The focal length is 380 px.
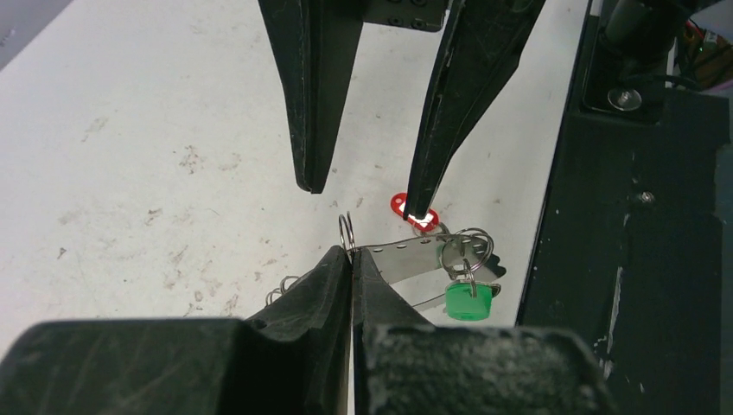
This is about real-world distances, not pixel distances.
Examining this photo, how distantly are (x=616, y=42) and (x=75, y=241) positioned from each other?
0.580m

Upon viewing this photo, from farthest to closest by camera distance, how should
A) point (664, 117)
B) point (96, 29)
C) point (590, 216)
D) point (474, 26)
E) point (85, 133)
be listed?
point (96, 29)
point (85, 133)
point (664, 117)
point (590, 216)
point (474, 26)

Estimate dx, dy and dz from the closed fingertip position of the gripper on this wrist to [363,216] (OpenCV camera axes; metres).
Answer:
(0.004, -0.013, 0.197)

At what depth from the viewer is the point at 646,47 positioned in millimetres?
362

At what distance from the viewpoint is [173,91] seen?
44.8cm

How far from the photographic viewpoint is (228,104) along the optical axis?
0.428m

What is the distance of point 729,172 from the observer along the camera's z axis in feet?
1.066

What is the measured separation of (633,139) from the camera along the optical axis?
350mm

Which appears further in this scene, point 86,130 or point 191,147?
point 86,130

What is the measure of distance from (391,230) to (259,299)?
13.0 centimetres

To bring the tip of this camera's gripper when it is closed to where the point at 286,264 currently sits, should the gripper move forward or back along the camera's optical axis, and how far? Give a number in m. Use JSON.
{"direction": "forward", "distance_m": 0.185}

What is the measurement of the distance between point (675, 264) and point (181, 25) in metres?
0.615

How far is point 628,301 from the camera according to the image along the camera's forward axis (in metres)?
0.288

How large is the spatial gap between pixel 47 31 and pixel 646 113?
76.4cm

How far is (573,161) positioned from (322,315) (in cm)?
34.2

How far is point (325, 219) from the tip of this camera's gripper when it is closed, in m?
0.203

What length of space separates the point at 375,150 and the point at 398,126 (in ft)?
0.119

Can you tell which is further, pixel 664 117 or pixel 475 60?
pixel 664 117

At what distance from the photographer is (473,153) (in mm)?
363

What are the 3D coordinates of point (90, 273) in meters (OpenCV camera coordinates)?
(-0.261, 0.059, 0.352)

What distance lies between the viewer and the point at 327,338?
0.077 metres

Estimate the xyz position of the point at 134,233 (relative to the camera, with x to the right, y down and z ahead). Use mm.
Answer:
(-227, 21, 366)

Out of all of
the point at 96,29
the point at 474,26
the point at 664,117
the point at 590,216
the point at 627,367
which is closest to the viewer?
the point at 474,26

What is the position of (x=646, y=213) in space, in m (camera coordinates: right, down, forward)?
(0.242, 0.001, 0.317)

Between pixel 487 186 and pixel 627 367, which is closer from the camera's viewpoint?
pixel 627 367

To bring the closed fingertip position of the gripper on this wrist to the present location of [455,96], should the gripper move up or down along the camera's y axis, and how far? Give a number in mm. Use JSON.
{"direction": "up", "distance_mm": 51}

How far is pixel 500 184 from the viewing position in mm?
345
